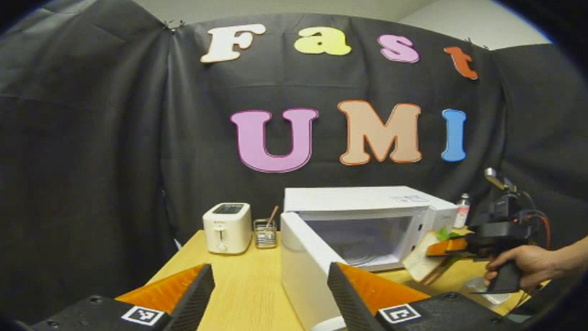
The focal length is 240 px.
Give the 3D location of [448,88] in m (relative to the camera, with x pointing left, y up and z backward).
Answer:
(-0.690, 0.398, -0.805)

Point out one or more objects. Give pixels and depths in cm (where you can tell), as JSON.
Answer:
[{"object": "white toaster", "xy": [227, 228], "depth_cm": 65.6}, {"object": "white microwave", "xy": [368, 220]}, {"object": "small wire holder", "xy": [264, 233]}, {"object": "sandwich", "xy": [425, 257]}]

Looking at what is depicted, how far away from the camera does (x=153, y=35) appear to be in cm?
69.5

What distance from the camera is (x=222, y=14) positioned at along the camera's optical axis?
0.802m

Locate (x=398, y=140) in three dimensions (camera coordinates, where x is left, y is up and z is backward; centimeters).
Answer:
(-41.2, 11.6, -84.0)

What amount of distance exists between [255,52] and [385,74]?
52.2 centimetres

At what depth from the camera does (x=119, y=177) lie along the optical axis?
60.7cm

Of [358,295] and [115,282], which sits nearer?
[358,295]

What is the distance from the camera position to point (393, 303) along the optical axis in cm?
8.3

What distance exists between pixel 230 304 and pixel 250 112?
2.347 feet

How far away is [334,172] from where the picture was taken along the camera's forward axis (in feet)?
2.814

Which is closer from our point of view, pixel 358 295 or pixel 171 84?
pixel 358 295

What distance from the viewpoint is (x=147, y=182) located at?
2.436ft

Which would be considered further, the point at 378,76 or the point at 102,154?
the point at 378,76

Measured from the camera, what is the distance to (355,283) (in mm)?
109

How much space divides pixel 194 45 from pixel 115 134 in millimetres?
543

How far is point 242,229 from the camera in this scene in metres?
0.695

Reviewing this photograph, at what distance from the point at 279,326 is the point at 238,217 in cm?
41.1
